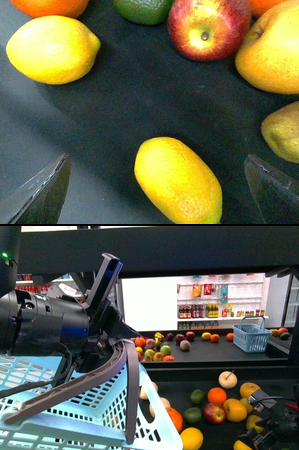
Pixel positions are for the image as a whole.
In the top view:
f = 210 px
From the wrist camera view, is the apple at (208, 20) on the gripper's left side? No.
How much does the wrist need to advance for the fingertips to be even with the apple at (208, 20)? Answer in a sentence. It's 135 millimeters.
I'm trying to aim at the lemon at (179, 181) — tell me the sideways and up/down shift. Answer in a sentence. Go 21 millimeters to the right and 50 millimeters down.
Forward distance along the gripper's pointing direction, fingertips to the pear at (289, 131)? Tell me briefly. Roughly 74 millimeters ahead of the tips.
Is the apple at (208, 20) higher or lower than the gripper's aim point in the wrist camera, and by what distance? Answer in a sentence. You need 48 millimeters up.
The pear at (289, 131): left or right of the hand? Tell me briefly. Confirmed: right.
